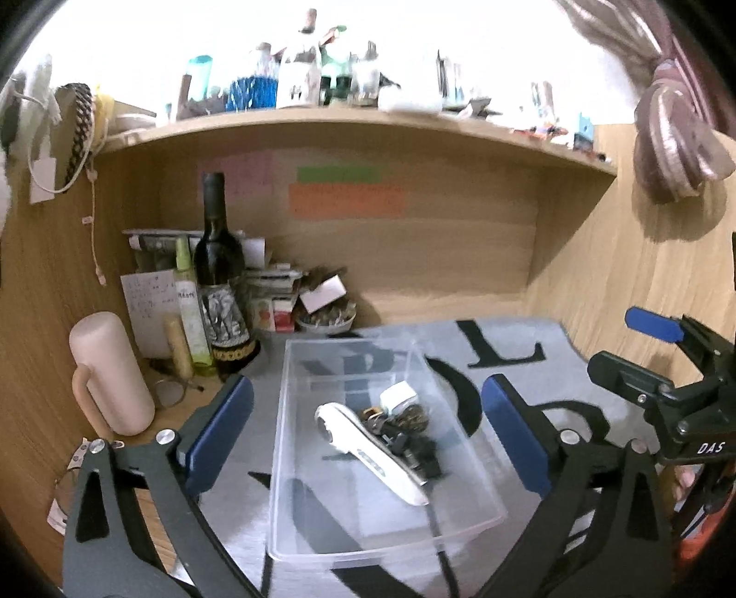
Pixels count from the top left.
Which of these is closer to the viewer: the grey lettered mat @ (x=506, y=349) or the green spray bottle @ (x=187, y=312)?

green spray bottle

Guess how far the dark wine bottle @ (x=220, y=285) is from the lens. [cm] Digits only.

30.8

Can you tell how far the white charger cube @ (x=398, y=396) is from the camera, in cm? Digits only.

31.3

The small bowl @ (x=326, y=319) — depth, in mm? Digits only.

458

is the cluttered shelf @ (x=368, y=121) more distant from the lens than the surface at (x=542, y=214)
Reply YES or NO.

NO

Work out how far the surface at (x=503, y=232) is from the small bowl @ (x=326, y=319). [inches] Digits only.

15.9

